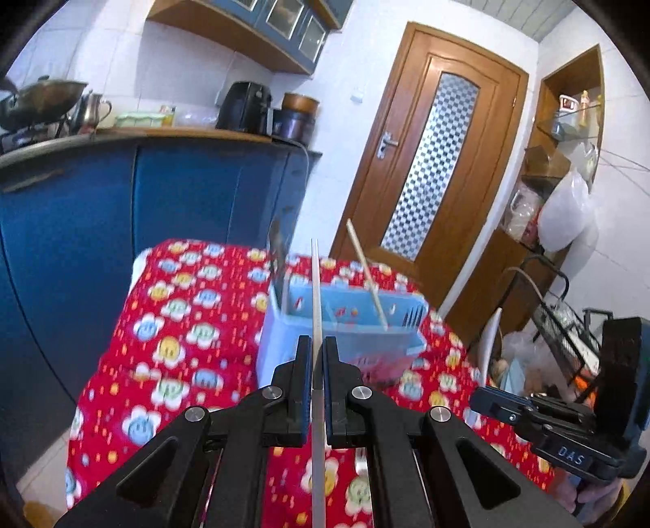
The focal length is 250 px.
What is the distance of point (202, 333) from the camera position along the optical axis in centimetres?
28.2

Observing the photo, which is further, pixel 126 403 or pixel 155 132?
pixel 155 132

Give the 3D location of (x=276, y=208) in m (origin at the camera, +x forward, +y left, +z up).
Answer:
(1.326, 0.236, 0.383)

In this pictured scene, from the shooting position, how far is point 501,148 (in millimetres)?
1076

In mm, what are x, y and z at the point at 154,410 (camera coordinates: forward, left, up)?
(177, 157, -126)

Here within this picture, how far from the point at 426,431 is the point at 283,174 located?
1303 millimetres

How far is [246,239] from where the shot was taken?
1.18 m

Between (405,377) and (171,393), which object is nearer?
(171,393)

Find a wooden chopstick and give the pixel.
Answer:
(367, 276)

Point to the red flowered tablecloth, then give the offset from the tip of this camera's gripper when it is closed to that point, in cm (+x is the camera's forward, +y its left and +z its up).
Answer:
(163, 345), offset (11.6, 18.3, -4.5)

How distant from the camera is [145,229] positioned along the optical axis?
57.3 centimetres

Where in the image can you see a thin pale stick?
[317, 293]

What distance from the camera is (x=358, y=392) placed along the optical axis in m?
0.08

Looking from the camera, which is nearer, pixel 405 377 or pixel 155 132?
pixel 405 377

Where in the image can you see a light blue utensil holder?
(345,337)

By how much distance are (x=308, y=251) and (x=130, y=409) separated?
165.3cm

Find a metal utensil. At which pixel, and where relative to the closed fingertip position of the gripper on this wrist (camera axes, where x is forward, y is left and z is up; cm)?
[278, 248], offset (9.0, 3.6, 6.1)

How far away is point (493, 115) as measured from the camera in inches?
39.81

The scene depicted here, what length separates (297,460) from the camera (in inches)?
7.37

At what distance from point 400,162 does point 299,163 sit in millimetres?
608

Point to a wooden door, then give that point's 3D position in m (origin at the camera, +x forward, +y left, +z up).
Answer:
[427,163], at (1.304, -0.650, 0.695)

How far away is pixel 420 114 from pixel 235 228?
125.0 centimetres

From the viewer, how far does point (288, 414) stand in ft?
0.24
